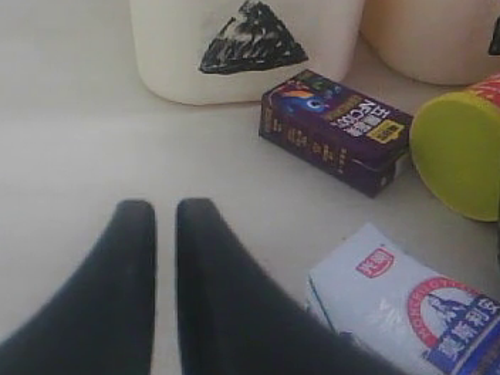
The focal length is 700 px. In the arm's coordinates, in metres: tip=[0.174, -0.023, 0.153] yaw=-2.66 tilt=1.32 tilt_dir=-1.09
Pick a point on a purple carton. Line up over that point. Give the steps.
Purple carton: at (335, 131)
Going straight down, the gripper lands: below the picture
Error right in the picture ≈ 0.093 m
Error up in the picture ≈ 0.237 m
Picture right, in the arm's axes = (cos(yaw), sin(yaw)) = (cos(-2.66), sin(-2.66)) = (-0.886, -0.463)
Picture up, in the arm's axes = (-sin(yaw), cos(yaw)) = (0.463, -0.886)
Move = error right * picture right + error up * picture up = 0.093 * (-0.886, -0.463) + 0.237 * (0.463, -0.886) = (0.027, -0.253) m
New position = tip + move = (0.174, -0.023) + (0.027, -0.253) = (0.201, -0.276) m
Distance to move = sqrt(0.027^2 + (-0.253)^2) = 0.254 m
Lined up before moving (within 0.02 m)? 0.254 >= 0.02, so no
